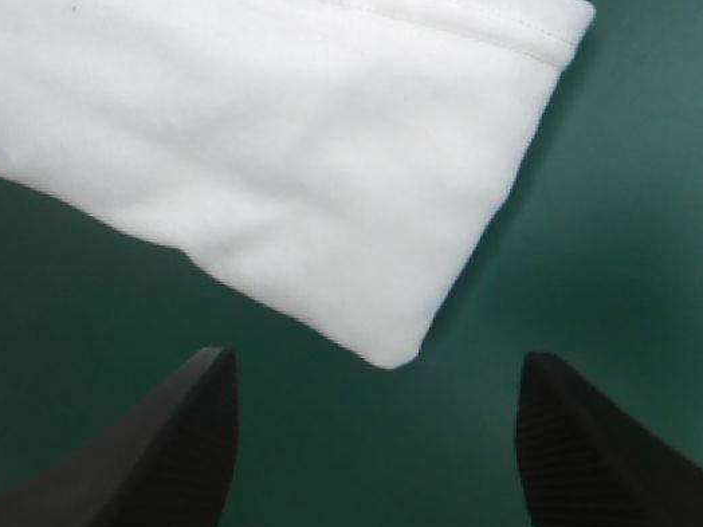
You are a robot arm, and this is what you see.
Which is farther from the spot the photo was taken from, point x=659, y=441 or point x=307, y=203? Point x=307, y=203
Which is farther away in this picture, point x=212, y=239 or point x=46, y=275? Point x=46, y=275
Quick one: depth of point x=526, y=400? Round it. 5 in
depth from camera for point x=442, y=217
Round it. 8 in
